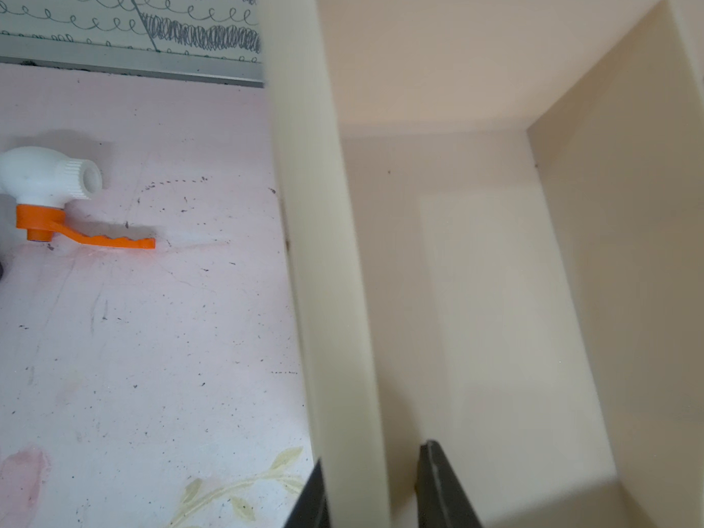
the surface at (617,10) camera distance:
9 cm
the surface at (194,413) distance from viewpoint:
30 cm
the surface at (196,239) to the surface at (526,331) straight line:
29 cm
